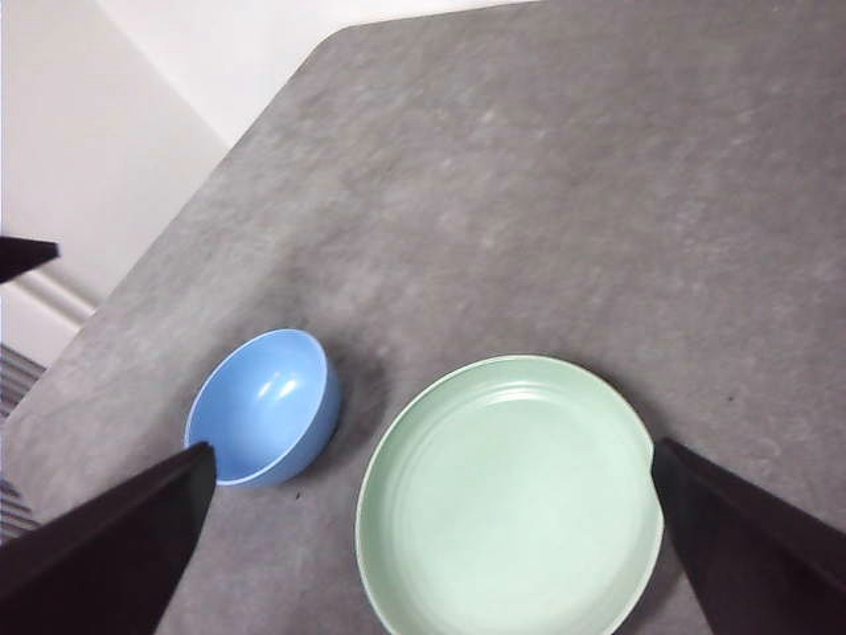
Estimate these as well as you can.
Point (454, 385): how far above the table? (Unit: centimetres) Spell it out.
two centimetres
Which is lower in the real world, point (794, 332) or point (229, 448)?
point (794, 332)
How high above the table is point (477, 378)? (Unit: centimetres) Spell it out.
two centimetres
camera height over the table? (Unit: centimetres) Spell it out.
thirty-six centimetres
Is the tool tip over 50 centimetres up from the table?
no
